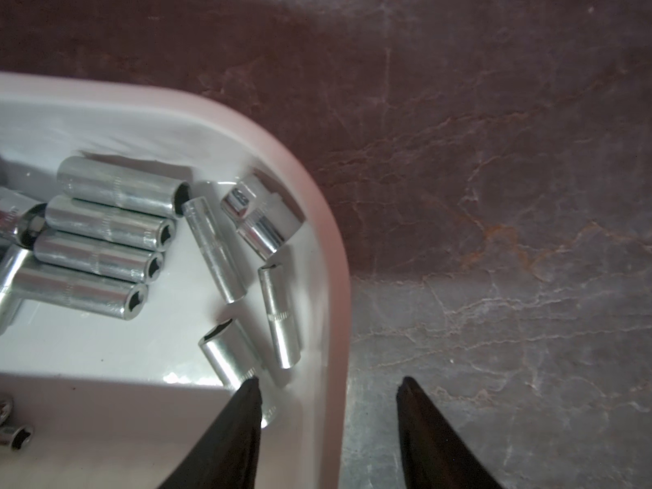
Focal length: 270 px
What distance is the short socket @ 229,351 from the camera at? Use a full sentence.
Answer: The range from the camera to the short socket @ 229,351 is 0.129 meters.
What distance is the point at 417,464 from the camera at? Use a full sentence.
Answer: The range from the camera to the point at 417,464 is 0.081 meters.
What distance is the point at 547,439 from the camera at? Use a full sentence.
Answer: The range from the camera to the point at 547,439 is 0.153 meters.
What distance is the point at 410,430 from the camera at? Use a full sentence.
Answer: The range from the camera to the point at 410,430 is 0.083 meters.
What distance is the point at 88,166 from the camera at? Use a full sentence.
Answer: The range from the camera to the point at 88,166 is 0.119 meters.
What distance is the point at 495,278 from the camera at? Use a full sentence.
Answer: The range from the camera to the point at 495,278 is 0.140 meters.
